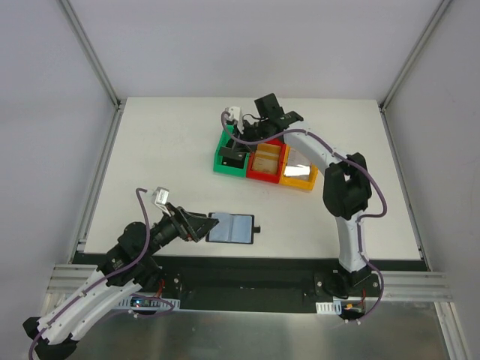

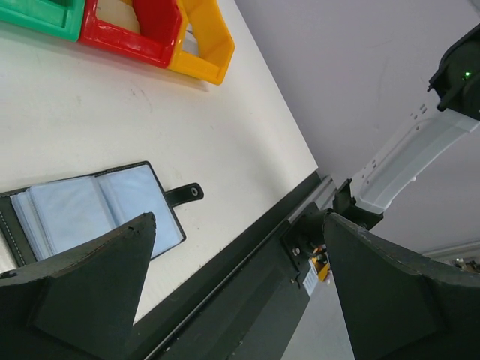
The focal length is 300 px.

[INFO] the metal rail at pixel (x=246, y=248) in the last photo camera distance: 44.2 centimeters.
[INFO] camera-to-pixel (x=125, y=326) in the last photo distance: 11.0 centimeters.
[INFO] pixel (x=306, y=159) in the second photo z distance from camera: 76.4 centimeters.
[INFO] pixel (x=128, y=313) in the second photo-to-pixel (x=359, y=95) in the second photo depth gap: 64.2 centimeters.
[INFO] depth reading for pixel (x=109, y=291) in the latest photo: 9.8 centimeters.
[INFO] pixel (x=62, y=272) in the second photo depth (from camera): 7.5 centimeters.
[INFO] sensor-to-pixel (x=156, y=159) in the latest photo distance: 36.2 centimeters.
